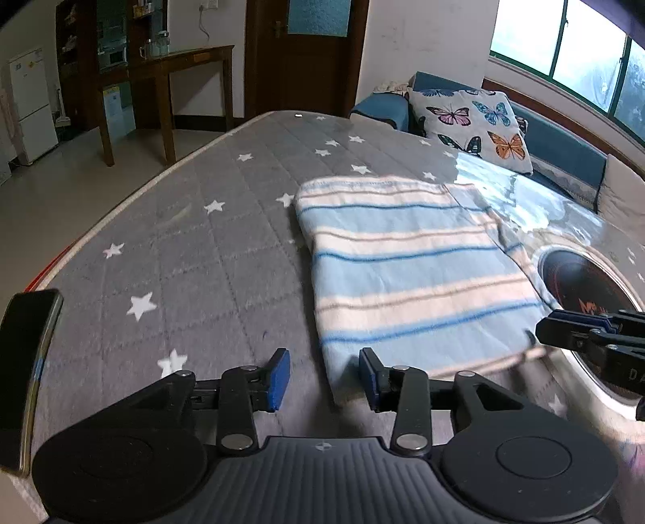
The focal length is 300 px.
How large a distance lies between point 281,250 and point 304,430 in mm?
152

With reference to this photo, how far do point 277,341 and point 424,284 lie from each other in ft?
0.37

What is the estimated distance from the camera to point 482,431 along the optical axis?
6.0 centimetres

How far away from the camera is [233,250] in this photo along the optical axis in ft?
0.82

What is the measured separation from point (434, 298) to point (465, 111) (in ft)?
4.89

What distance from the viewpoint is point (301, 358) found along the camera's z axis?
0.620 ft

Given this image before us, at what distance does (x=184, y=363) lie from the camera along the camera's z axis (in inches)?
6.93

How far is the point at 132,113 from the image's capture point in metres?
2.63

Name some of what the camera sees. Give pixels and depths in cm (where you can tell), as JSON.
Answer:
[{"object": "grey star-print table cover", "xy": [181, 241], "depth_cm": 25.4}, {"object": "butterfly cushion", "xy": [476, 120], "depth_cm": 120.7}, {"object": "dark phone", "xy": [24, 362]}]

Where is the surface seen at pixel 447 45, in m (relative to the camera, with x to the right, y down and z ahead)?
(0.755, -1.472, 1.299)

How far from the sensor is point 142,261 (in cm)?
23.3

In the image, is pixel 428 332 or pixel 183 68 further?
pixel 183 68

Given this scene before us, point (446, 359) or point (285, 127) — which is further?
point (285, 127)

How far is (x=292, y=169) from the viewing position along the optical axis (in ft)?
1.19

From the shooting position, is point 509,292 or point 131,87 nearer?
point 509,292

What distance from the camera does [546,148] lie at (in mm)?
1341

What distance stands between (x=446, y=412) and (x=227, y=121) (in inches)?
99.84

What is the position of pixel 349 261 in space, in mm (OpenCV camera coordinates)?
(18, -17, 221)
